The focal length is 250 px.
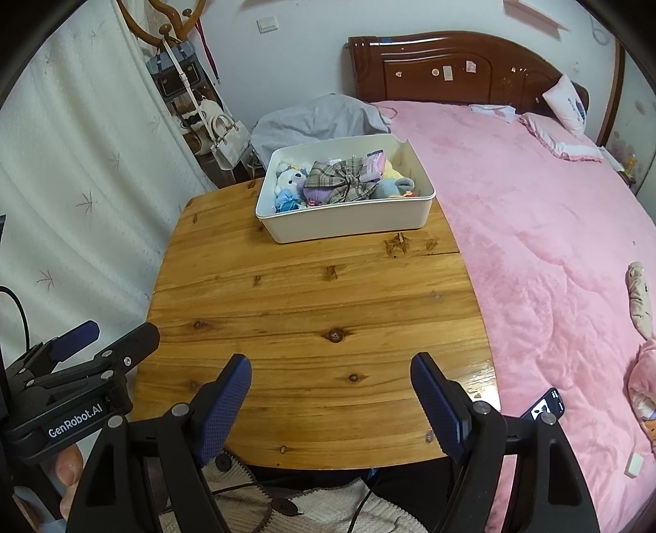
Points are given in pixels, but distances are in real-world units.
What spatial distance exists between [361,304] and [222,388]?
1.037 ft

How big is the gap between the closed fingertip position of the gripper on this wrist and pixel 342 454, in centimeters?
24.2

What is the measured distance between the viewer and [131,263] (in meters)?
0.497

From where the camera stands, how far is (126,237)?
454mm

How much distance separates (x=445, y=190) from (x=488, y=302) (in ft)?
1.172

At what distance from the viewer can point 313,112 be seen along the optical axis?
846 mm

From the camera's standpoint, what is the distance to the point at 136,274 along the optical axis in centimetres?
52.6

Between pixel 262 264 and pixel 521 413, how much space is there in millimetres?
601

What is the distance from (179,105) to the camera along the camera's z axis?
2.202ft

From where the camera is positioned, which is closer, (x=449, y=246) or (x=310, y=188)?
(x=449, y=246)

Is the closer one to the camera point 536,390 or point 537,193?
point 536,390

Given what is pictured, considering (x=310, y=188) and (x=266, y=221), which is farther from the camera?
(x=310, y=188)

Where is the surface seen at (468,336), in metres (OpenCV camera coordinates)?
(0.204, 0.070, 0.335)

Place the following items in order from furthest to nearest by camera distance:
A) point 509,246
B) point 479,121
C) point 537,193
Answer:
point 479,121
point 537,193
point 509,246

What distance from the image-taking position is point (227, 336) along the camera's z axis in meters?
0.400

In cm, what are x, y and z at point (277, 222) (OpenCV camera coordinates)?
(-9.2, -11.5, 41.5)

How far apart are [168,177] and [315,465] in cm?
83.7

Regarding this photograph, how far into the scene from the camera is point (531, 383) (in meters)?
0.377

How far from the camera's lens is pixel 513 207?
23.20 inches

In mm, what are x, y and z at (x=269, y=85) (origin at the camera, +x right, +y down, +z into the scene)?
(-316, -1030, 942)

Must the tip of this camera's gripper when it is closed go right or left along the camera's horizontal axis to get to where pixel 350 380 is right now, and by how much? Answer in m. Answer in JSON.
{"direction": "right", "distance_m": 0.025}

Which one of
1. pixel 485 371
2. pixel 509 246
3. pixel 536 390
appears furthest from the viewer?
pixel 509 246

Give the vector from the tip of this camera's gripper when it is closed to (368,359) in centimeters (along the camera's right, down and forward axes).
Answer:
(5.1, 6.2, 21.8)

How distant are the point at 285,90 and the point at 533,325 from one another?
1405 millimetres

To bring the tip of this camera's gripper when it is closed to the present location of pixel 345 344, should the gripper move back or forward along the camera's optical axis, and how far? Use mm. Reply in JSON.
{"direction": "forward", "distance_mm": 235}

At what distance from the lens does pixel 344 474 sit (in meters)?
0.294

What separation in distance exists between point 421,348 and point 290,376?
0.638ft
